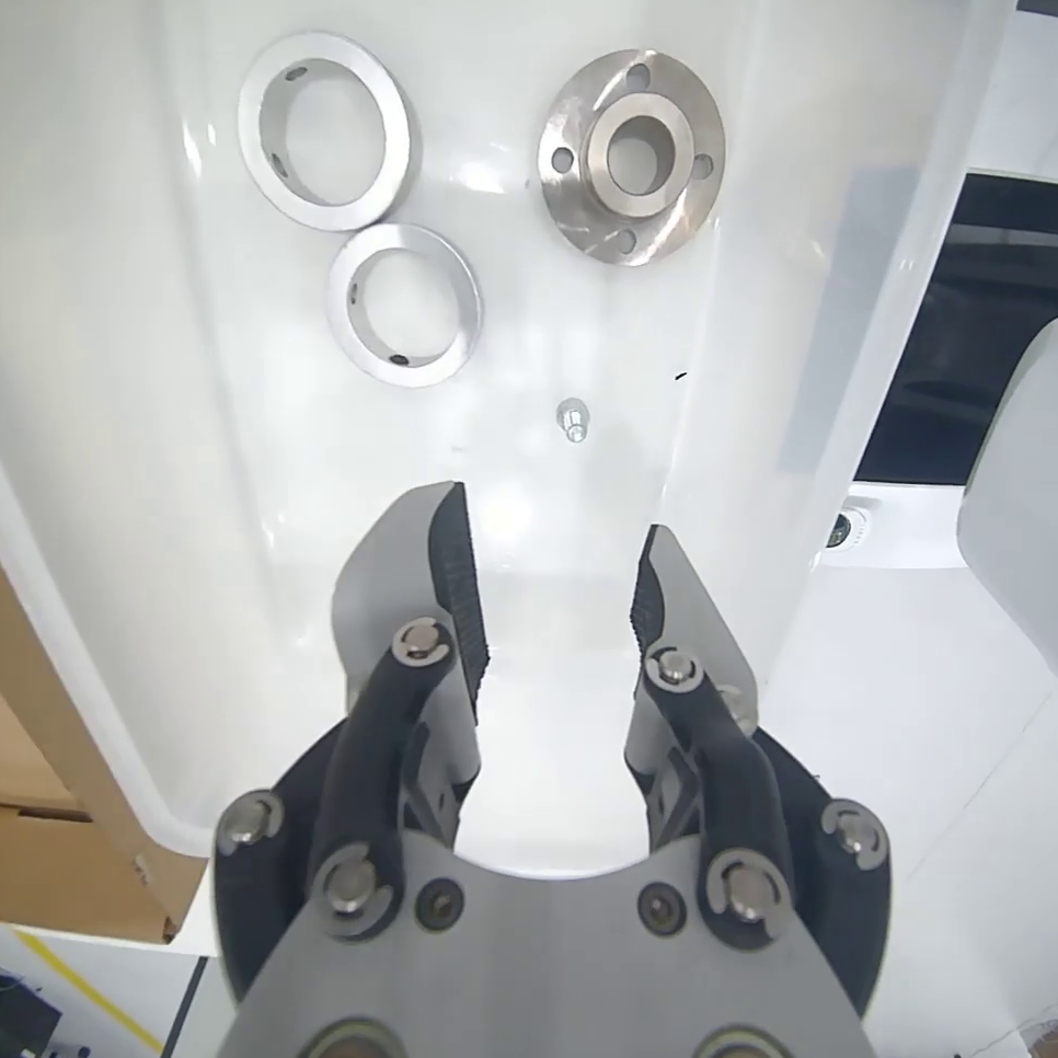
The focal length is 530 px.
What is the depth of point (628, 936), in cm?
5.7
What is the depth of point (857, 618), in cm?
115.1
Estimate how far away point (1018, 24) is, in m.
0.389
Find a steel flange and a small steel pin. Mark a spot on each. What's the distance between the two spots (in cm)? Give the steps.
Steel flange: at (579, 207), depth ≈ 16.2 cm
Small steel pin: at (572, 418), depth ≈ 20.2 cm
Offset across the image ≈ 5.8 cm
Depth offset = 20.2 - 16.2 = 4.0 cm
Total distance = √(offset across the image² + depth offset²) = √(5.8² + 4.0²) = 7.0 cm
